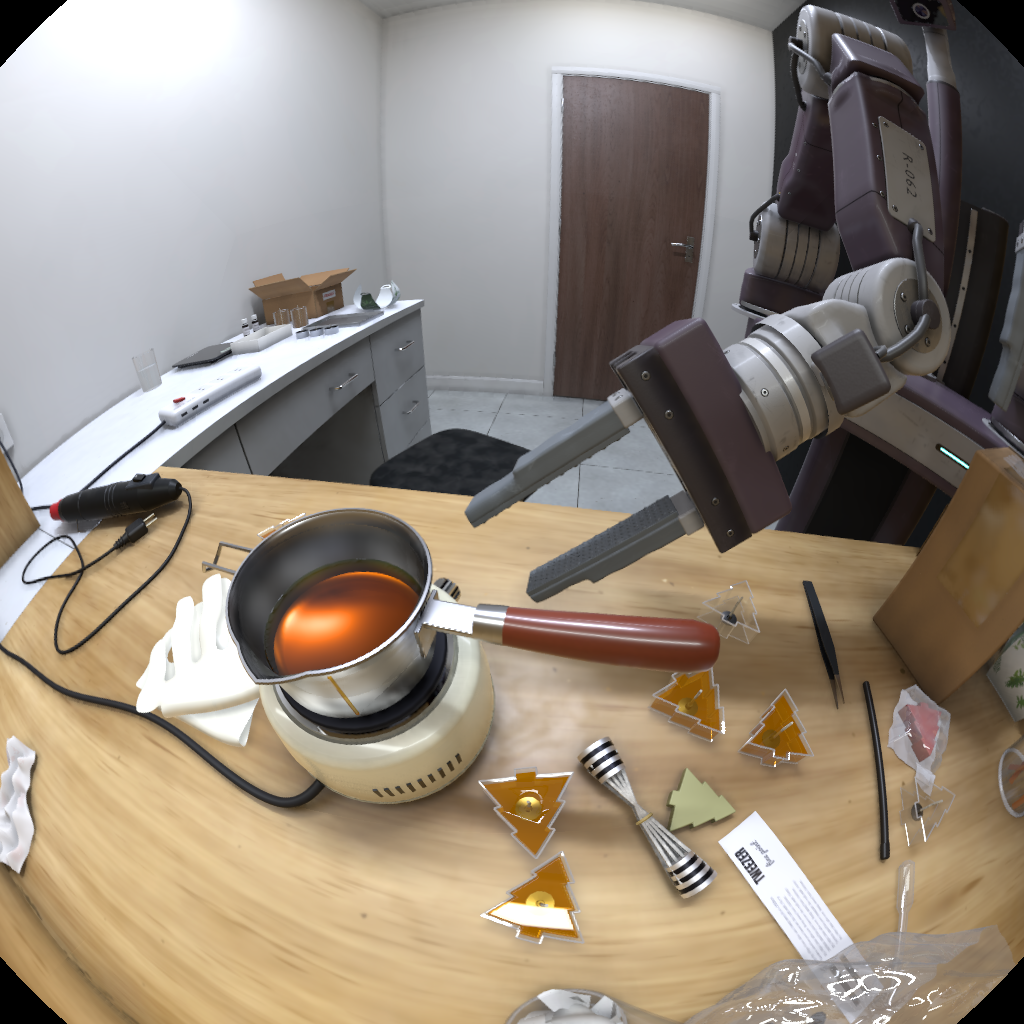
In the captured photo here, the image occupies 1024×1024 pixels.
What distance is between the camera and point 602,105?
1335mm

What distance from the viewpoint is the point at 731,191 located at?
1.492m

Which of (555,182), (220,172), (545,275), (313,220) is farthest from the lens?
(545,275)

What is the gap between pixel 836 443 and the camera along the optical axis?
21.14 inches

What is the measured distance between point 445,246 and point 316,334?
1.511m

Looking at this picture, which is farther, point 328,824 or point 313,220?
point 313,220

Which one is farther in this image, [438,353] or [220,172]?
[438,353]

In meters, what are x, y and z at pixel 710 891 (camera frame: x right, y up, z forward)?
(0.095, -0.182, 0.118)

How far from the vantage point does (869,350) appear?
89mm

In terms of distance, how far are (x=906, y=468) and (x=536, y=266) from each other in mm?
2092

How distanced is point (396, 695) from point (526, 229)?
236.9cm

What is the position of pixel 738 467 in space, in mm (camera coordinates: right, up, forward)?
(109, 21, 175)

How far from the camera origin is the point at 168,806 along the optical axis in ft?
0.429

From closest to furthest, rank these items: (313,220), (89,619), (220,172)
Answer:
(89,619) < (220,172) < (313,220)

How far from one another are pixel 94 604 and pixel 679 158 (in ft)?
8.614

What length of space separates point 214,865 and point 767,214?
735mm

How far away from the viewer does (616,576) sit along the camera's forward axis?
0.945 feet

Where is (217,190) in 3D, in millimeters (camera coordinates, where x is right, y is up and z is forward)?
(-977, 1067, 798)

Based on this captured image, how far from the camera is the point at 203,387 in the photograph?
58.4cm

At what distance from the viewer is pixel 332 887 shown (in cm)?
12.2

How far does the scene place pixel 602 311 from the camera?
82.61 inches

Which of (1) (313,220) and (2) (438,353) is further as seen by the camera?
(2) (438,353)

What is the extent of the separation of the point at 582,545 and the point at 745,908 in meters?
0.229
